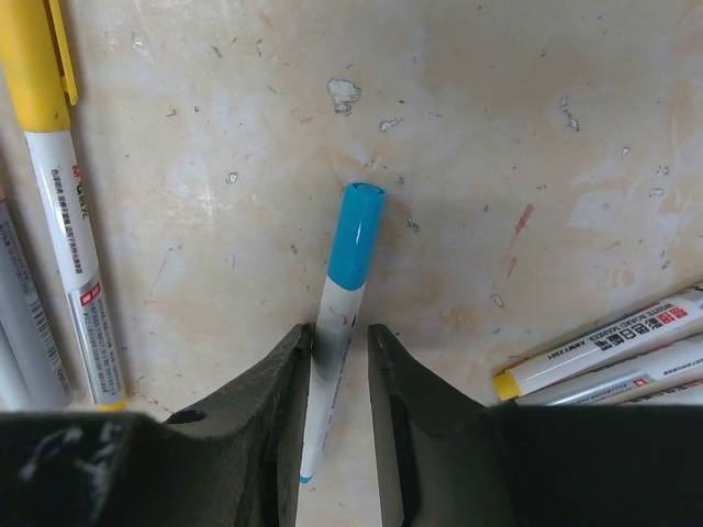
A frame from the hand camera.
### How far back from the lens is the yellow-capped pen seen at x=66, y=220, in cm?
That's 11.7 cm.

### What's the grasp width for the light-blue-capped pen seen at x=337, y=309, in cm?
I'd estimate 1.2 cm.

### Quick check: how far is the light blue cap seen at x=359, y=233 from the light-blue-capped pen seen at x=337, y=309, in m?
It comes to 0.027 m.

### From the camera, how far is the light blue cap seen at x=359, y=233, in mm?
I'd say 124 mm.

